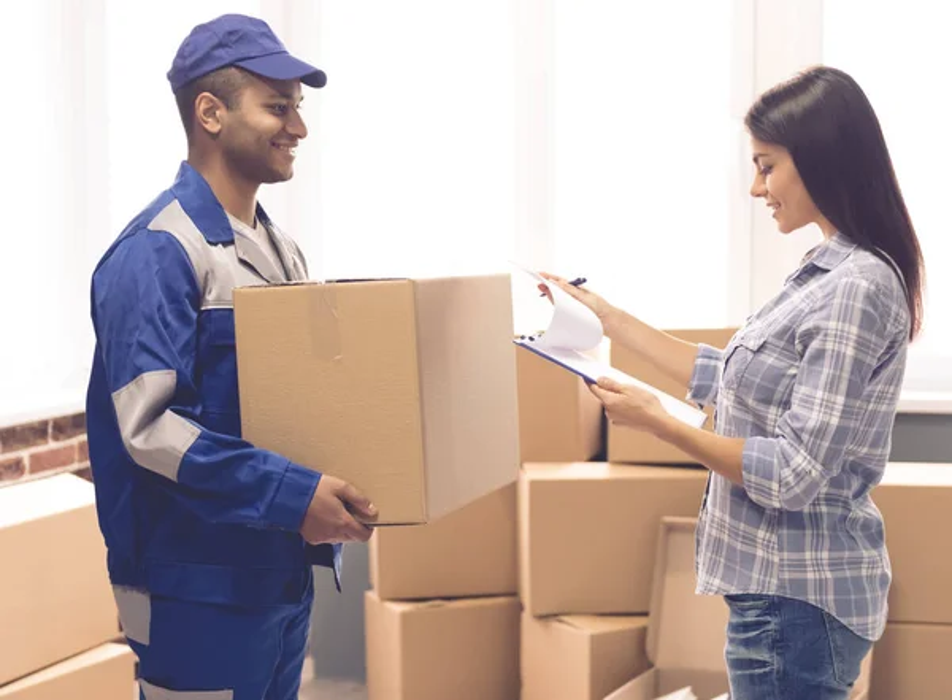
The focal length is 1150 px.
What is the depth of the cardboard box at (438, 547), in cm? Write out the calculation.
Opposite edges: (368, 543), (517, 542)
Real size ≈ 36.0 cm
Apparent size = √((517 - 368)² + (543 - 542)²) = 149 px
Depth = focal length × real size / apparent size = 1150 × 36.0 / 149 = 277.9 cm
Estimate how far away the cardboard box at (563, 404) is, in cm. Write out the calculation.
Opposite edges: (522, 348), (522, 462)
Real size ≈ 27.0 cm
Apparent size = 462 - 348 = 114 px
Depth = focal length × real size / apparent size = 1150 × 27.0 / 114 = 272.4 cm
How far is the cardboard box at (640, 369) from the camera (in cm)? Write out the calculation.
Opposite edges: (671, 330), (671, 465)
Real size ≈ 30.9 cm
Apparent size = 465 - 330 = 135 px
Depth = focal length × real size / apparent size = 1150 × 30.9 / 135 = 263.2 cm
